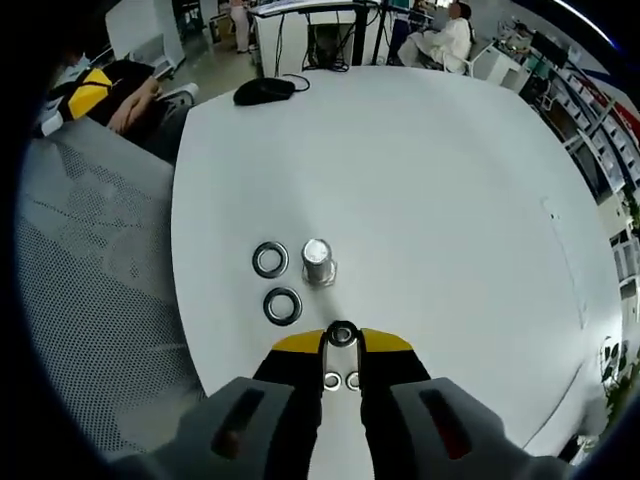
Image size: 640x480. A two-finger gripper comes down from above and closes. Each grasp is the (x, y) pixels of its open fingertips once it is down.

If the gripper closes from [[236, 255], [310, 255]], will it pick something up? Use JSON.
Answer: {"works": false, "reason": "finger_hits_object"}

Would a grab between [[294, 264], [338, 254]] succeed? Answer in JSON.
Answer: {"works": true}

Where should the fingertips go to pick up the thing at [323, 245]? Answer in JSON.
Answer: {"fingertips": [[294, 284], [340, 245]]}

